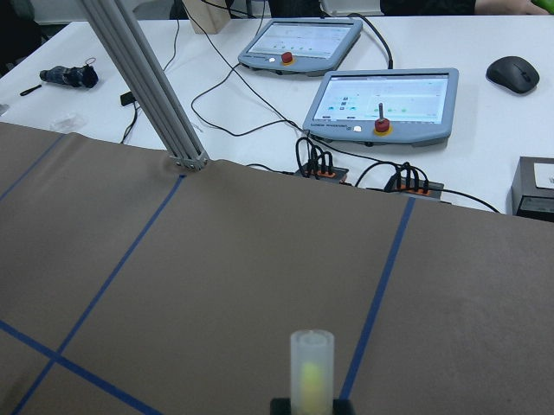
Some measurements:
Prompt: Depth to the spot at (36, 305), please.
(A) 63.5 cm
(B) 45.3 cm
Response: (A)

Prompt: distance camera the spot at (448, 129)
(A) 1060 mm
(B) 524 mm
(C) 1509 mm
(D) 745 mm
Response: (D)

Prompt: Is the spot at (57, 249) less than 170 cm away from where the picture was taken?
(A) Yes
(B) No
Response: (A)

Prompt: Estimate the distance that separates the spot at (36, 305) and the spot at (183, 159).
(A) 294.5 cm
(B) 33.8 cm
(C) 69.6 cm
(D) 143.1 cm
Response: (B)

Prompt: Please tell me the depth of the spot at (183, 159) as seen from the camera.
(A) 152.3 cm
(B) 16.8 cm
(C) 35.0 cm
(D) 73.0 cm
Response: (D)

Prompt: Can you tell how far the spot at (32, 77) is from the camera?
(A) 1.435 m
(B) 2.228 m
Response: (A)

